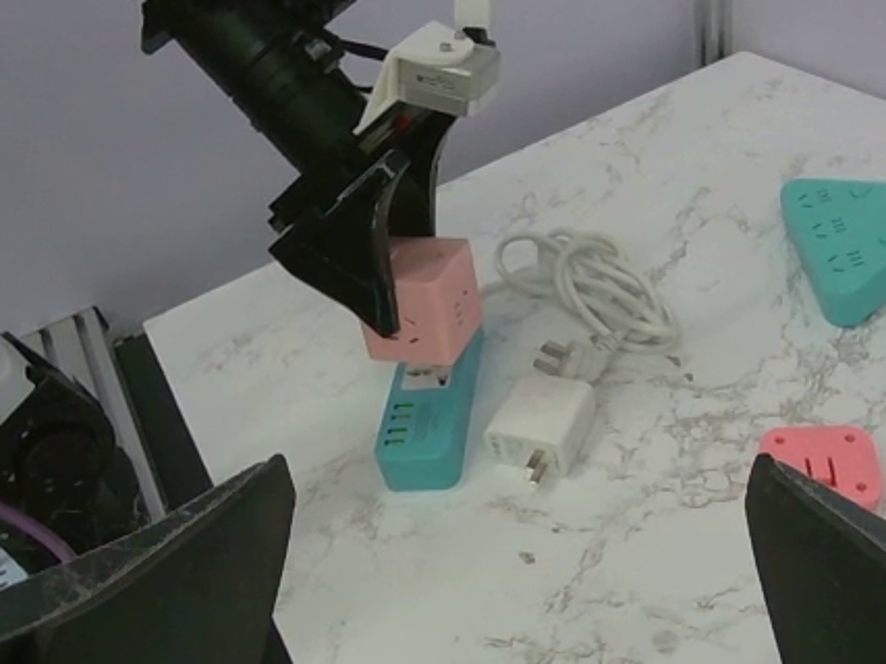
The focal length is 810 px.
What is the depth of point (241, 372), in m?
0.634
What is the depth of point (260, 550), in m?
0.133
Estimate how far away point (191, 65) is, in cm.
67.6
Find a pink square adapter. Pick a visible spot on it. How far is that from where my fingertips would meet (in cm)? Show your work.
Where the fingertips would meet: at (516, 482), depth ≈ 14.9 cm
Pink square adapter: at (837, 455), depth ≈ 46.7 cm
Ahead = object depth - fingertip depth = 46.7 - 14.9 = 31.8 cm
Right of the fingertips ≈ 18.1 cm
Down from the fingertips ≈ 2.9 cm
Total distance = √(ahead² + right² + down²) = √(31.8² + 18.1² + 2.9²) = 36.7 cm
